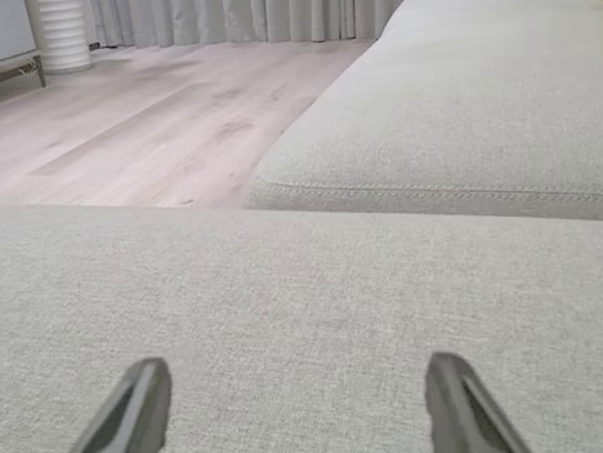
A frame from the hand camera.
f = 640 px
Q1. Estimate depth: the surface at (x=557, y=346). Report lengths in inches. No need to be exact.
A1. 10 in

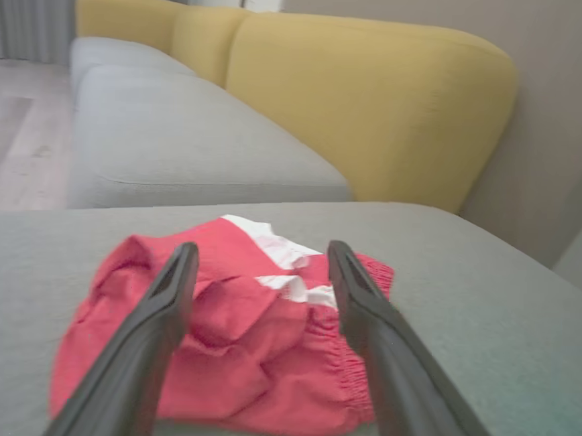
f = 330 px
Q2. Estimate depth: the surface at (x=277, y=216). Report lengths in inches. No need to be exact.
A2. 17 in

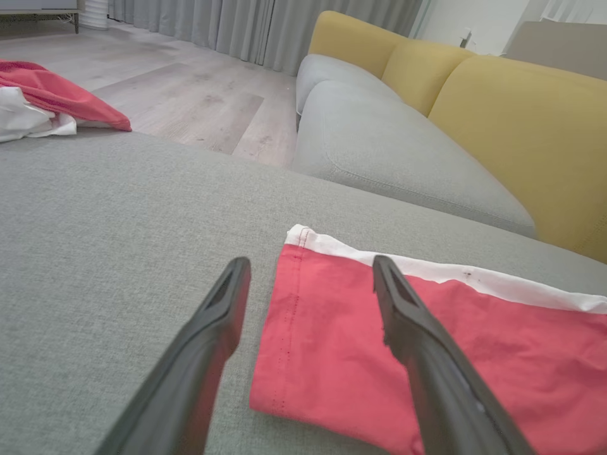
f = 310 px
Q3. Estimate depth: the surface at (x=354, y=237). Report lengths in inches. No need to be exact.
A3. 13 in

